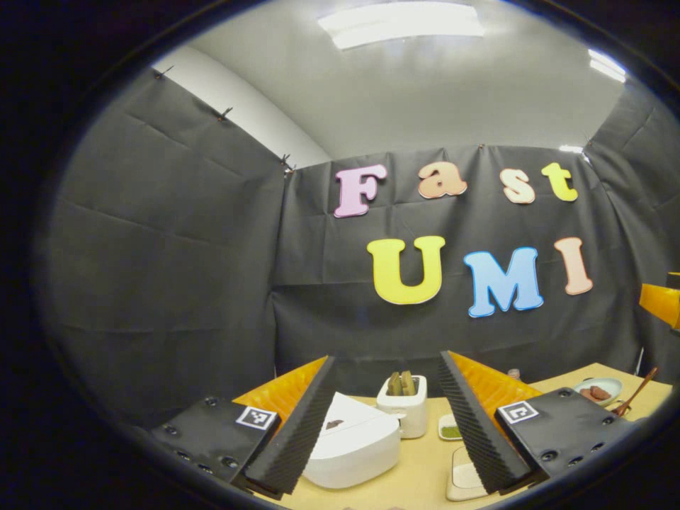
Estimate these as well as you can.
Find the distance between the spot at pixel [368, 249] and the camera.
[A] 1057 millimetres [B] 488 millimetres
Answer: A
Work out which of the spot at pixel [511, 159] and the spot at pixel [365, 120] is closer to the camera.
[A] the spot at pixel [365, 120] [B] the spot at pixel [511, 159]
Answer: B
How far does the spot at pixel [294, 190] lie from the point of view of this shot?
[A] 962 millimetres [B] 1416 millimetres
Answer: B
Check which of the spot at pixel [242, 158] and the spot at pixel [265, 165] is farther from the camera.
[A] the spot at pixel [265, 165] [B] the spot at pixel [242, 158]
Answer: A
